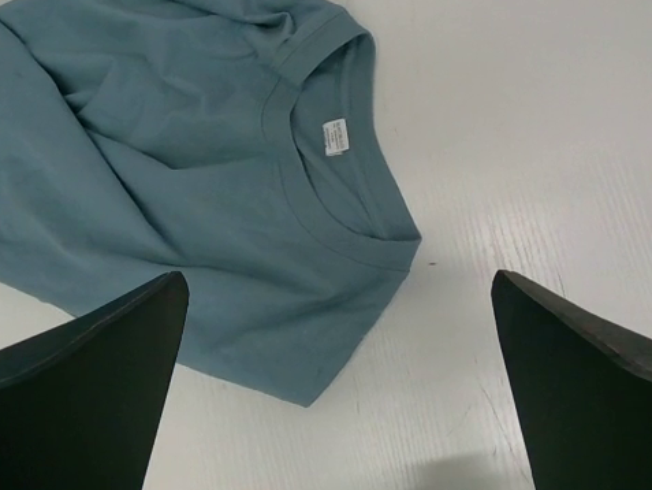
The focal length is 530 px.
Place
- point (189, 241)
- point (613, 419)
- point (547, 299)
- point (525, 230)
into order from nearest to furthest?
point (613, 419) → point (547, 299) → point (525, 230) → point (189, 241)

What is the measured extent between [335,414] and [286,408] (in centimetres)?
3.9

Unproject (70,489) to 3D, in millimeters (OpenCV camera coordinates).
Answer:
(-43, 41, 92)

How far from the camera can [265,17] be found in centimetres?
40.1

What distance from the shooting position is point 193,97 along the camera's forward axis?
426 millimetres

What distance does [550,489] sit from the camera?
11.3 cm

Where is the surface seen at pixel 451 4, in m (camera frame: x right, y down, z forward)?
(0.097, -0.186, 0.401)

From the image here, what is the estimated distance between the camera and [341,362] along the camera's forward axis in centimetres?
40.3

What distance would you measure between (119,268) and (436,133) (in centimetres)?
27.3

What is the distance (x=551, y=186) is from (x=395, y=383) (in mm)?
185

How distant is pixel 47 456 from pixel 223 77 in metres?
0.371

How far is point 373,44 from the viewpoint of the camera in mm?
400

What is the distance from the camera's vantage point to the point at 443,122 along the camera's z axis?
399mm

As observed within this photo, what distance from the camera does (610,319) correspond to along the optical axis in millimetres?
373

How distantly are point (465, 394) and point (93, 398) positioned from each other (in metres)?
0.334

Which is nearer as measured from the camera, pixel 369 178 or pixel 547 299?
pixel 547 299

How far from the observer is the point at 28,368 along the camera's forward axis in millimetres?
84

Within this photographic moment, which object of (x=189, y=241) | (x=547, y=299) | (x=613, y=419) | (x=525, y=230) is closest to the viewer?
(x=613, y=419)

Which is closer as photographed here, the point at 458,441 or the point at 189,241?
the point at 458,441

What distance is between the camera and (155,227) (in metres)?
0.435

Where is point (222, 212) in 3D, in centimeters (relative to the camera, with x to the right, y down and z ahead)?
(-8.2, -2.6, 42.5)

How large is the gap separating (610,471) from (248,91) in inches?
14.88

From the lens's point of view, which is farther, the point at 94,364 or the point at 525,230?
the point at 525,230
